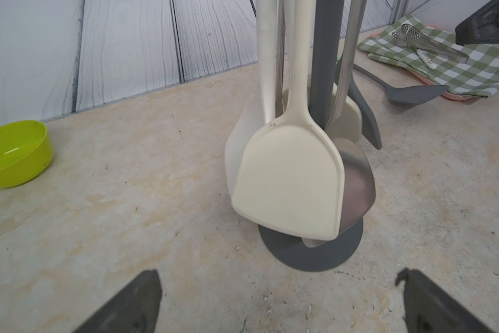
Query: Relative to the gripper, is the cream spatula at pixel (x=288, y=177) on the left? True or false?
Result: false
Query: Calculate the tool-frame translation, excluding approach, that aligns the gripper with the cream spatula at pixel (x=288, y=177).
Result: right: 13 mm, then down: 32 mm
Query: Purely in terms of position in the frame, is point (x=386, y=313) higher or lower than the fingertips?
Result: lower
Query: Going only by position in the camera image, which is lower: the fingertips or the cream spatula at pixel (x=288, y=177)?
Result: the fingertips
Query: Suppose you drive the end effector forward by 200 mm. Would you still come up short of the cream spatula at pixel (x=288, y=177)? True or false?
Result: false
